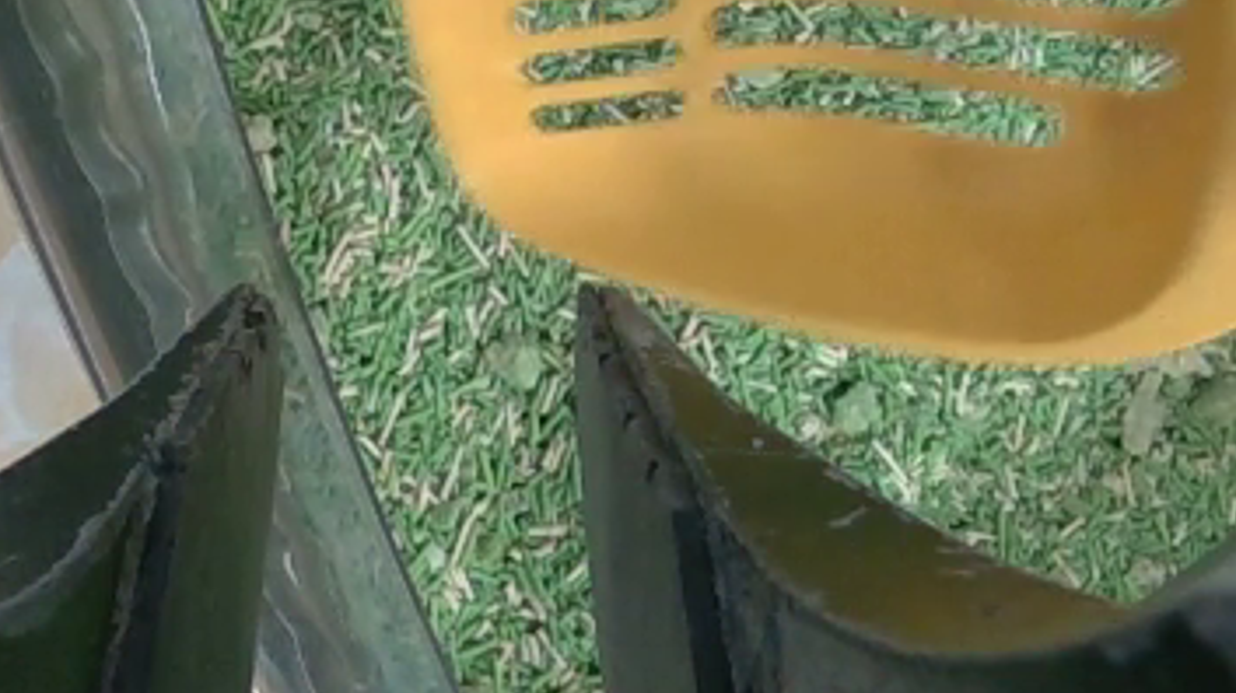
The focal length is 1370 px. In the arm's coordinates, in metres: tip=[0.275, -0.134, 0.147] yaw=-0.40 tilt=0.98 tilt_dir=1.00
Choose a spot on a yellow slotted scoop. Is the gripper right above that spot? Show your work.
Yellow slotted scoop: pixel (1178, 208)
Going straight down, the gripper lands at: (275, 302)
Gap right in the image ≈ 0.076 m
Gap up in the image ≈ 0.012 m
Image right, in the arm's axes = (cos(yaw), sin(yaw)) = (cos(-0.40), sin(-0.40)) = (0.921, -0.389)
Image up, in the arm's axes = (-sin(yaw), cos(yaw)) = (0.389, 0.921)
Move = gap right × image right + gap up × image up = 0.076 × (0.921, -0.389) + 0.012 × (0.389, 0.921) = (0.075, -0.019) m
New position = tip + move = (0.275, -0.134) + (0.075, -0.019) = (0.350, -0.153) m
Distance to move = √(0.075² + (-0.019)²) = 0.077 m
Lined up (within 0.02 m)? 0.077 ≥ 0.02, so no
